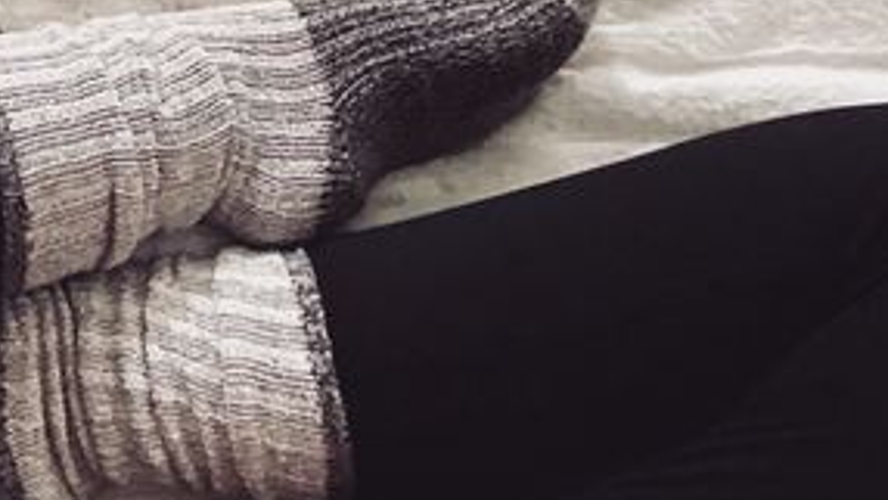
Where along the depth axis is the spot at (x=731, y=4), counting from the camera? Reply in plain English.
Maybe 119.3 cm.
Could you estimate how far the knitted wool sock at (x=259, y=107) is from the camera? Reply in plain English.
Around 109.4 cm.
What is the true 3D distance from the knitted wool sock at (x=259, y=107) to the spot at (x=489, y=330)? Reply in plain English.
About 13.3 cm.
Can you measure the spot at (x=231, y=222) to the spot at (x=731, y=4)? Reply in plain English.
It comes to 25.7 cm.
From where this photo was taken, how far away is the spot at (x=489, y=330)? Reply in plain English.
103.9 cm or so.
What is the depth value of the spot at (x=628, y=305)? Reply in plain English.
Close to 102.9 cm.
